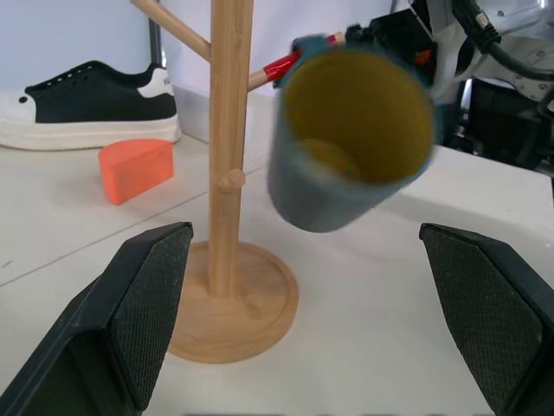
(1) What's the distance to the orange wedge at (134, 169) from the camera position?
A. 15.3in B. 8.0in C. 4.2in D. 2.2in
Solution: A. 15.3in
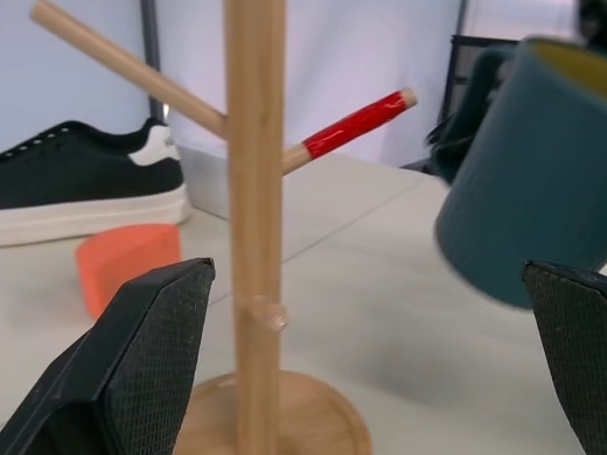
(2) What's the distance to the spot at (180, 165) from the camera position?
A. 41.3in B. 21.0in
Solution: B. 21.0in
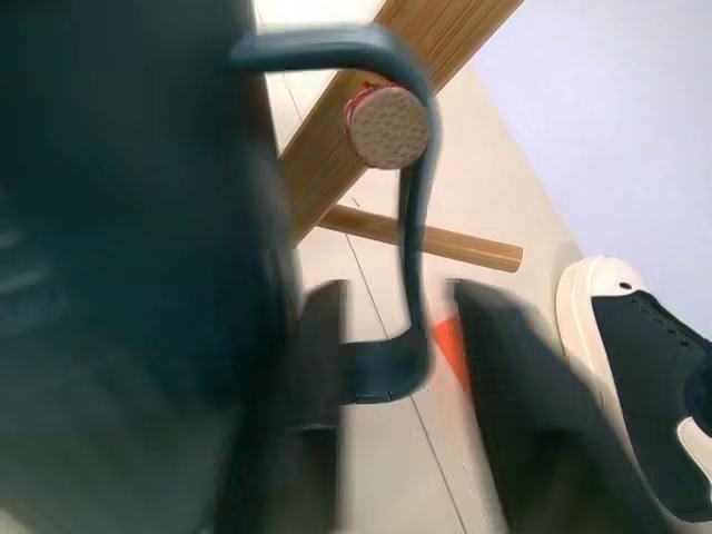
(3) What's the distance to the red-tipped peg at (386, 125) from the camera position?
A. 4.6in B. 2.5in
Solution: B. 2.5in
